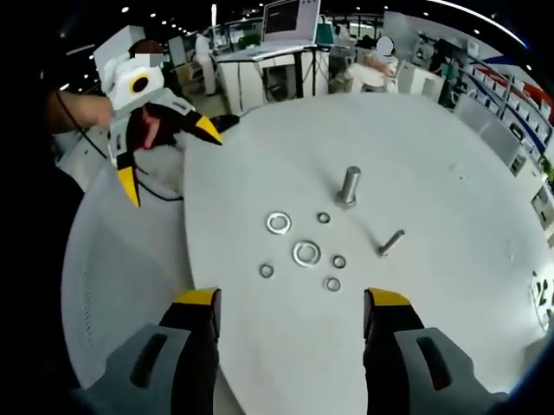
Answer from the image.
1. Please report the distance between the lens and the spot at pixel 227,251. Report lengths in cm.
In camera coordinates, the spot at pixel 227,251 has a depth of 23.6cm.
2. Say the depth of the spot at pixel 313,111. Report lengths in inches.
From the lens, the spot at pixel 313,111 is about 17.9in away.
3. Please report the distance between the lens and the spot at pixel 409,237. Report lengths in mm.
Measured from the camera, the spot at pixel 409,237 is 226mm away.
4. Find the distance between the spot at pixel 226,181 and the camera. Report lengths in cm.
The camera is separated from the spot at pixel 226,181 by 31.2cm.
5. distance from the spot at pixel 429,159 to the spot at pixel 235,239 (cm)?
The straight-line distance between the spot at pixel 429,159 and the spot at pixel 235,239 is 45.5cm.
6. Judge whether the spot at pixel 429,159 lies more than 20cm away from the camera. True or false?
true
